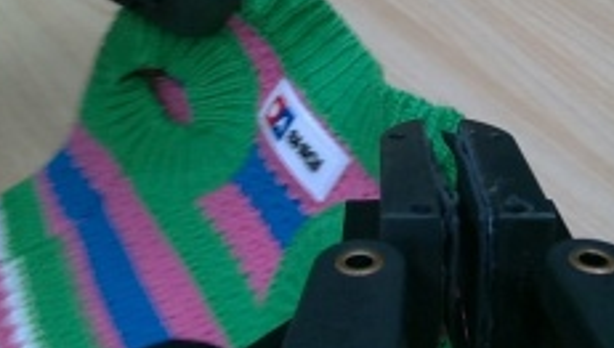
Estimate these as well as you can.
How distant is the white label at (301, 136) from the point at (527, 27)? Use a full sentence. Answer: The distance from the point at (527, 27) to the white label at (301, 136) is 157 mm.
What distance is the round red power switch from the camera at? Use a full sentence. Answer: I can't answer that: there isn't a round red power switch in the photo.
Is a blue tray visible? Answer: Nope
